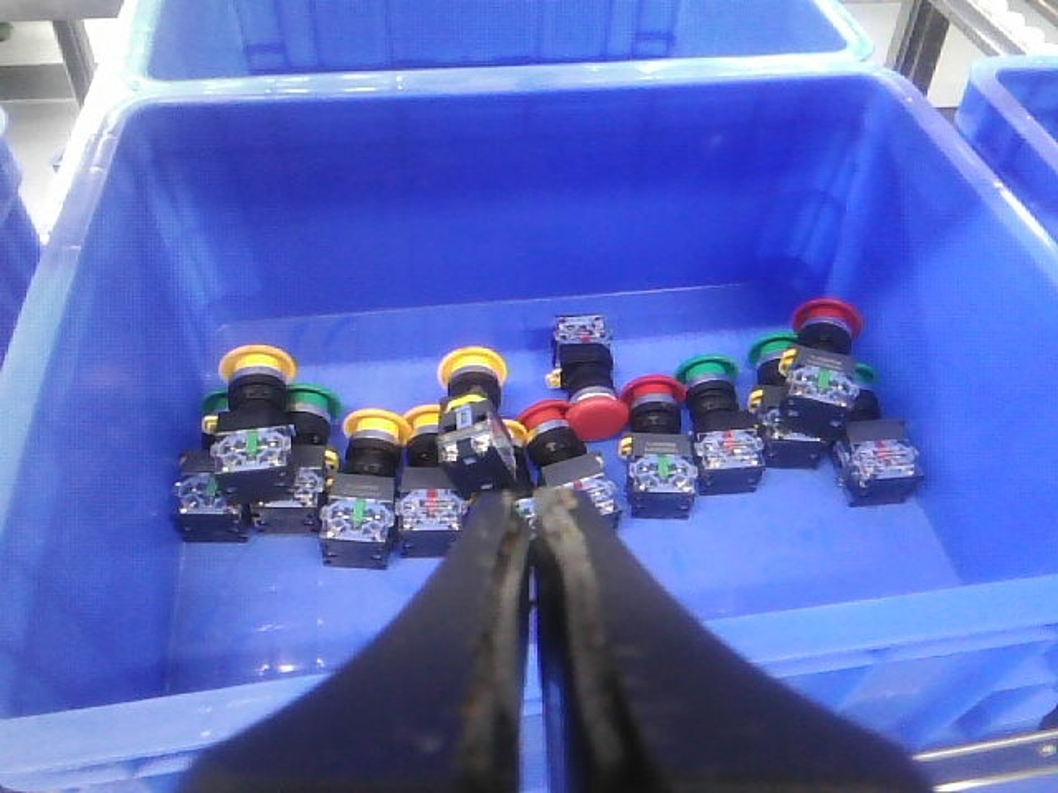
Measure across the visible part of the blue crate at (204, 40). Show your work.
Real size ≈ 42.0 cm
Edges: (138, 40), (868, 40)
Size in pixels = 868 - 138 = 730 px
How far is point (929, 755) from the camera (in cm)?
34.4
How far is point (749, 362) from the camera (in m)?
0.514
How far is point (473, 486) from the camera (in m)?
0.410
